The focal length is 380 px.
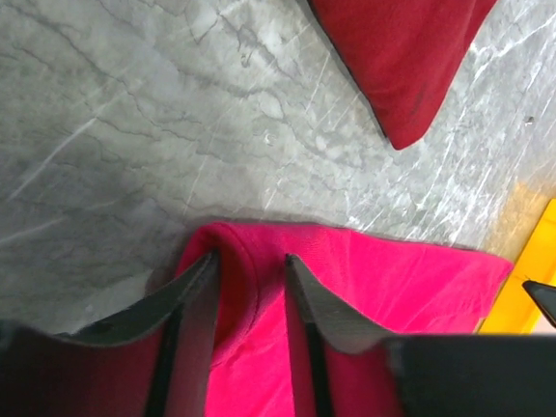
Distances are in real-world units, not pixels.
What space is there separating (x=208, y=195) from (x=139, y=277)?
4.0 cm

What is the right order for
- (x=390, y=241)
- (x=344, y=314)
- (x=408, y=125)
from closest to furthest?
(x=344, y=314) < (x=408, y=125) < (x=390, y=241)

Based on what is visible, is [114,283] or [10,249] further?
[114,283]

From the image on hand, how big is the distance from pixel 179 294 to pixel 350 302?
0.175 meters

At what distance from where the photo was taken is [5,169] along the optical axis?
0.096 m

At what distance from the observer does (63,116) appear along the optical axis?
0.331 feet

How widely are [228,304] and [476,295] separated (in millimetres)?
509

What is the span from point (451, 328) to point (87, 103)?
52.6 centimetres

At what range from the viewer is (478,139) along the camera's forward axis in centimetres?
33.5

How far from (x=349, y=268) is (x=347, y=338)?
173 mm

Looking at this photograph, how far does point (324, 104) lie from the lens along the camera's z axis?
6.88 inches

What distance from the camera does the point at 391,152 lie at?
234 millimetres

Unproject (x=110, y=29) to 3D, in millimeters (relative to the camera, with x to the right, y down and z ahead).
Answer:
(-46, -49, 102)

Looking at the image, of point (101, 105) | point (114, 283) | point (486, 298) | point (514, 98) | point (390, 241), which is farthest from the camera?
point (486, 298)

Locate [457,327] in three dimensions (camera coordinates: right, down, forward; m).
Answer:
(0.254, 0.169, 0.536)

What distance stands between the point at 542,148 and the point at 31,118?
605 millimetres

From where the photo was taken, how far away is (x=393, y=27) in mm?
151

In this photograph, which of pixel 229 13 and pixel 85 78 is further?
pixel 229 13

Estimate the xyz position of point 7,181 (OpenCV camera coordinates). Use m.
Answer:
(-0.072, -0.007, 0.097)

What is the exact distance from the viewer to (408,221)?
0.293 metres

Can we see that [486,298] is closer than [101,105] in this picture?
No

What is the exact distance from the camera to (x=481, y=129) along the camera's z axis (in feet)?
1.088

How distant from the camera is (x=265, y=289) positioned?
14.8 cm
